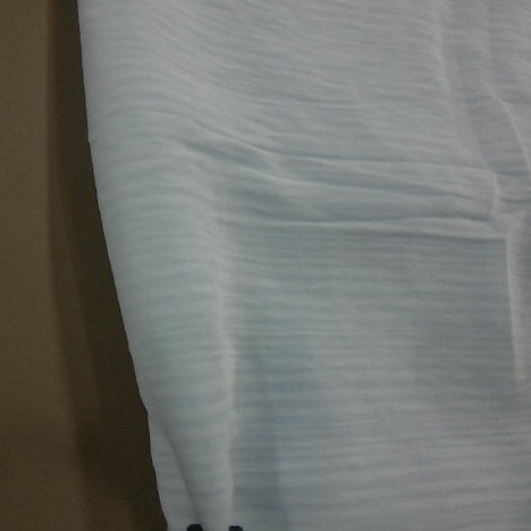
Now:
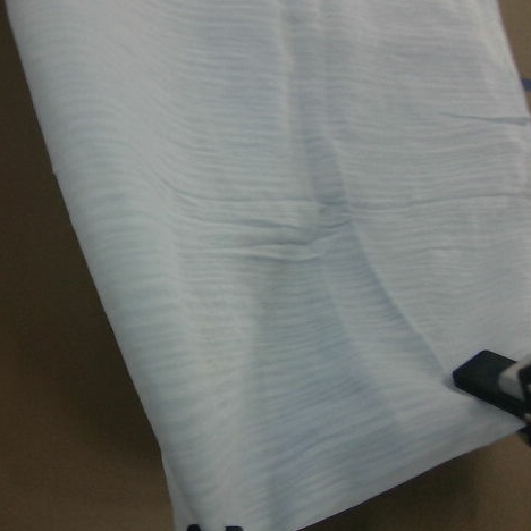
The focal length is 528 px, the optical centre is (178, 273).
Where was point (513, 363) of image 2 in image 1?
out of view
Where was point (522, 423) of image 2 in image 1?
out of view
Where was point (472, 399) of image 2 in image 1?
out of view
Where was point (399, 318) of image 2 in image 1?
out of view
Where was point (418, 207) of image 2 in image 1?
out of view
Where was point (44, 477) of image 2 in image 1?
out of view
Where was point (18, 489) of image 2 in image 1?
out of view
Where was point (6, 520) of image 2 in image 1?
out of view
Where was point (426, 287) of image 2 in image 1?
out of view
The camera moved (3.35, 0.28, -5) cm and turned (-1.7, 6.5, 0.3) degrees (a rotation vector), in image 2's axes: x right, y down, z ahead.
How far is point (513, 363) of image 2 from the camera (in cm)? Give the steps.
Same point in image 1: out of view, so can't triangulate
Depth ≈ 24.8 cm
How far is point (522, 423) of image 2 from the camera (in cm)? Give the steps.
Same point in image 1: out of view, so can't triangulate
Depth ≈ 23.9 cm
